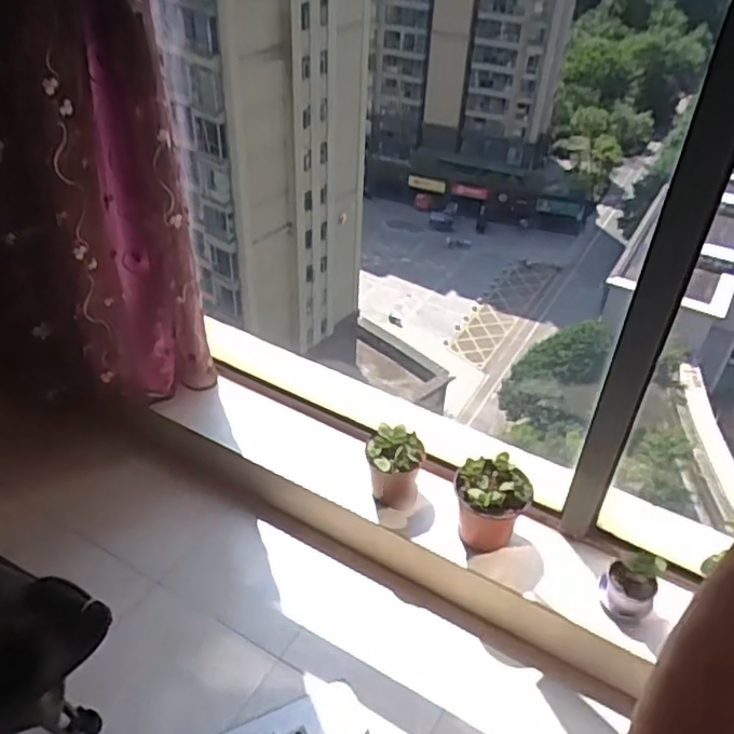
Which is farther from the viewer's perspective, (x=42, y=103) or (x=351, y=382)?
(x=351, y=382)

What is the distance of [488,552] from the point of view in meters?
1.339

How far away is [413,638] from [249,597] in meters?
0.323

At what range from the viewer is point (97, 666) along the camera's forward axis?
1.245m

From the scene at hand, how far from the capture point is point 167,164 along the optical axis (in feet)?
4.292

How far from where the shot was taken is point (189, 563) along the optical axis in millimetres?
1407

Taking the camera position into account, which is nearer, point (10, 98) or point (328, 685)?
point (10, 98)

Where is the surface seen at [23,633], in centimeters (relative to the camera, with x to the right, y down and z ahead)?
(-39.4, 30.5, 81.9)

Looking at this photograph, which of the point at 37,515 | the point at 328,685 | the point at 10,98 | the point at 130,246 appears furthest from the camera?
the point at 37,515

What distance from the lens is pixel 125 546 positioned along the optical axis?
1.477 m

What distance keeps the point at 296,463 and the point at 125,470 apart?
42.2 cm

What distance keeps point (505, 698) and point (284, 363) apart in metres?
0.910

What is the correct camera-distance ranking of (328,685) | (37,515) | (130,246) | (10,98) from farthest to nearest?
1. (37,515)
2. (130,246)
3. (328,685)
4. (10,98)

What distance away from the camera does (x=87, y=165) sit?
1.281 metres

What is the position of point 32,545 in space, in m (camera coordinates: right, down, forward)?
(-0.780, 0.417, 1.669)

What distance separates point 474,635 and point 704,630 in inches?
41.41

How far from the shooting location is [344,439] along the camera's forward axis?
1.559 m

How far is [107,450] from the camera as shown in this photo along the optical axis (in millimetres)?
1601

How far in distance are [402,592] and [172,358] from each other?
2.307 feet

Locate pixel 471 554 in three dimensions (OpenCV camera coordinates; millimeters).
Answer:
(195, 350, 1337)

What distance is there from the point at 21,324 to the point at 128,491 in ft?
1.511

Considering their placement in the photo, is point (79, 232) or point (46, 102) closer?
point (46, 102)

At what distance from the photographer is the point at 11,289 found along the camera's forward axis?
4.534 ft
